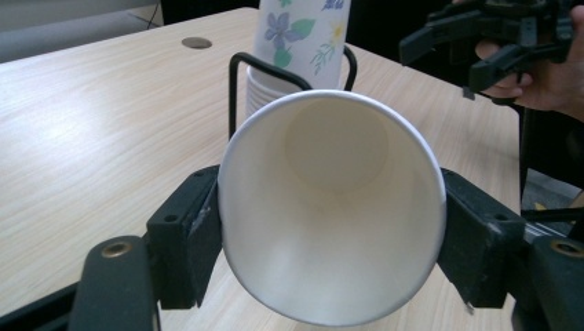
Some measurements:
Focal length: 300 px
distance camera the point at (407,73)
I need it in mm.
about 564 millimeters

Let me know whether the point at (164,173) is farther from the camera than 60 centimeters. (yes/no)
no

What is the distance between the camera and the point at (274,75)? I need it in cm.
about 18.7 centimeters

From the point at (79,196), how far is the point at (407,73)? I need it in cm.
about 54.4 centimeters

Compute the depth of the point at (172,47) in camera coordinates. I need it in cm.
about 47.3 centimeters

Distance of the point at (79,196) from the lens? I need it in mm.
about 246 millimeters

